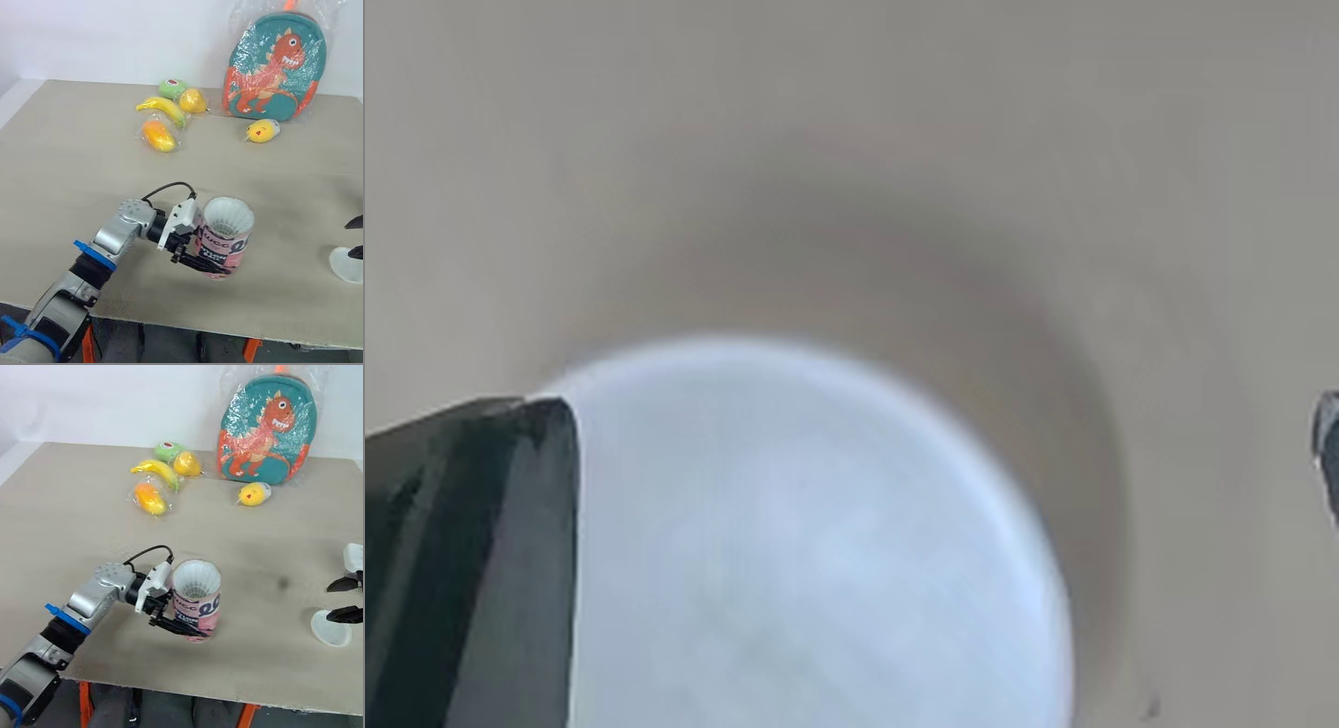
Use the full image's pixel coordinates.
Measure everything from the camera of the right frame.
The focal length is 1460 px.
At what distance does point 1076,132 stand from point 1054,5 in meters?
0.012

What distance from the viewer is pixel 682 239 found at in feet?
0.452

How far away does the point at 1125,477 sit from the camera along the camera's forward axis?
136 mm

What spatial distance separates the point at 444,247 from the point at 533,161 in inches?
0.47

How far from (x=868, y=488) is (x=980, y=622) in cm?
1.6

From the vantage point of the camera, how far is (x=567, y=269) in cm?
13.8

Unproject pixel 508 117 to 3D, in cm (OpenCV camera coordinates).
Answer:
(-3.3, -2.4, 13.8)

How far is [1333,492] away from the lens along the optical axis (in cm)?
10.9

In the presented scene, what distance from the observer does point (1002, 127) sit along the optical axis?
0.446 ft

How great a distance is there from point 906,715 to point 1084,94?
2.34 inches

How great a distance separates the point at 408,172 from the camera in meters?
0.138

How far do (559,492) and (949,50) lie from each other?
57mm

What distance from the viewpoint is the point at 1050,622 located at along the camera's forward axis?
5.30 inches

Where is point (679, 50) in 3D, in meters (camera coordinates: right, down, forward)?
(-0.016, -0.030, 0.136)

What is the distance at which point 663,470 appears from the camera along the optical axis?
136mm

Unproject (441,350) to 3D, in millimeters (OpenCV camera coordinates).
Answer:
(-39, -1, 139)

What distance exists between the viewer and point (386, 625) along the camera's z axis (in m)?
0.067
